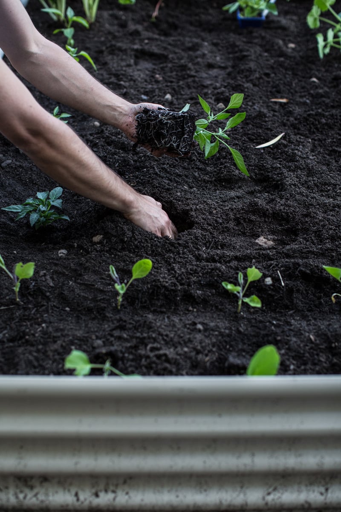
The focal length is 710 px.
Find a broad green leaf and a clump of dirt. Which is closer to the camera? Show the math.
Broad green leaf: at (264, 362), depth ≈ 85.3 cm
Clump of dirt: at (166, 130), depth ≈ 120.7 cm
Comparison: 85.3 < 120.7
Closer to the camera: broad green leaf
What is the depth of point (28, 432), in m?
0.822
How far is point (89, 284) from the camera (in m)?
1.061
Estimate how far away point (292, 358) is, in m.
0.953
